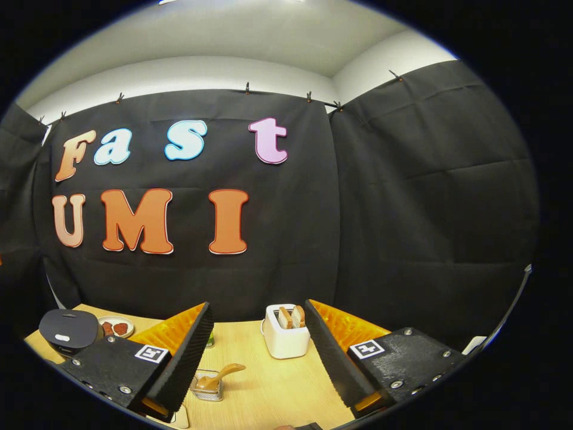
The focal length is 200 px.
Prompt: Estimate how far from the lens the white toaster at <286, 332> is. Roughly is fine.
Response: 17 in

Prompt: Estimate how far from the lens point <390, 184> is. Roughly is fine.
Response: 28 in

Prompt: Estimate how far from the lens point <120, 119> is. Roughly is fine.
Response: 22 in

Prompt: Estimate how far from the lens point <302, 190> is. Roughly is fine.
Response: 35 in

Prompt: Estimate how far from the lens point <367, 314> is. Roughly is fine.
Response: 27 in

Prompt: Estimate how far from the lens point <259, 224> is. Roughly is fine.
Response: 32 in

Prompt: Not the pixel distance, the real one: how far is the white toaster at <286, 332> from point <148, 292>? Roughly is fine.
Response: 25 in

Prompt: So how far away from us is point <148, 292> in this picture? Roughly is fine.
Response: 24 in

